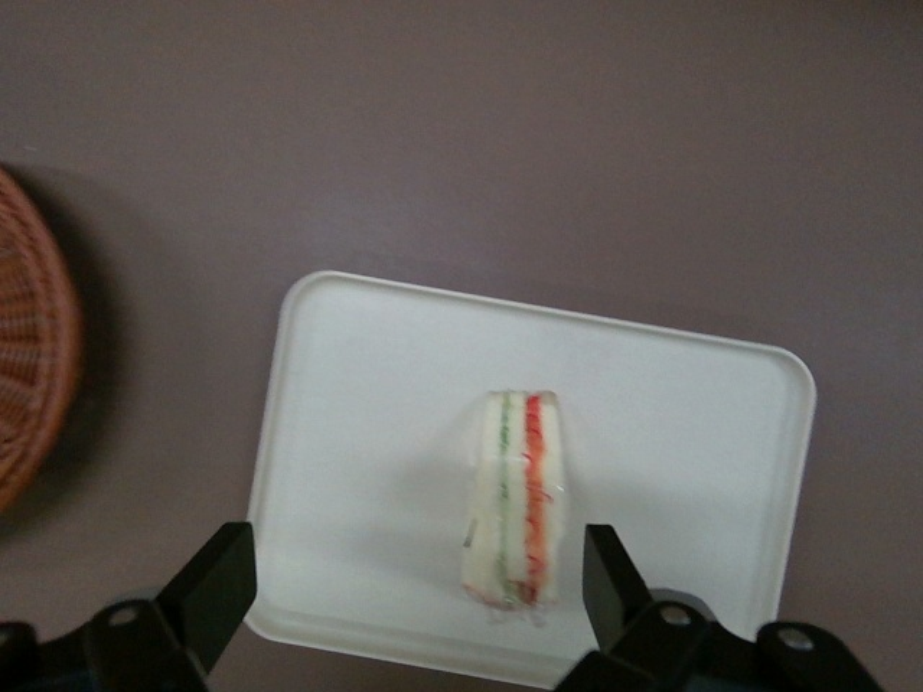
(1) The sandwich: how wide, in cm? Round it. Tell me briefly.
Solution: Around 6 cm, I'd say.
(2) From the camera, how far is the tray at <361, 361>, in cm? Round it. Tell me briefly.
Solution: The tray at <361, 361> sits about 40 cm away.
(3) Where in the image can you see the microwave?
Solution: I can't tell, because I don't see any microwave.
